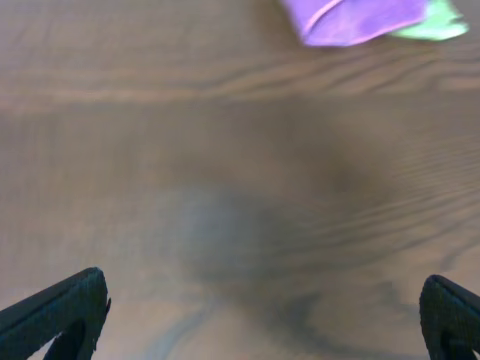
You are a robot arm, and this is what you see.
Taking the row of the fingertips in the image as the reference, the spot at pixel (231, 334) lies below it.
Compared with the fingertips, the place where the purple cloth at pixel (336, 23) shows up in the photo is higher.
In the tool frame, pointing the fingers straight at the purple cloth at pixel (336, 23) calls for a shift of 7.5 cm to the right and 7.8 cm up.
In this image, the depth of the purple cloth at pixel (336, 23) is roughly 33.2 cm.
